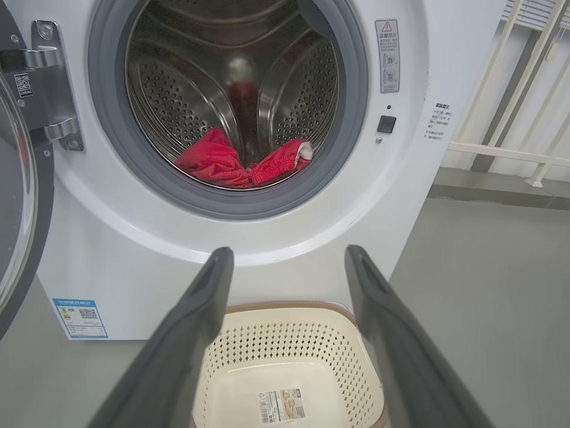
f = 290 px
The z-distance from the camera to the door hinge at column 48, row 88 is 12.2 inches.
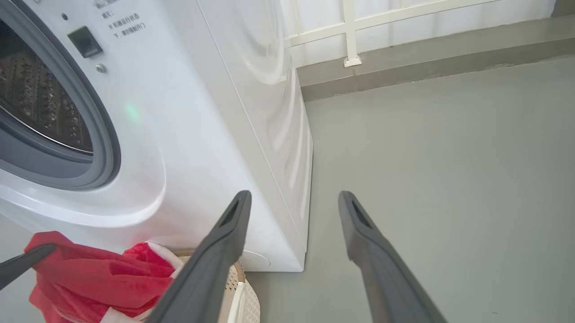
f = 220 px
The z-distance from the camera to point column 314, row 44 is 41.7 inches.
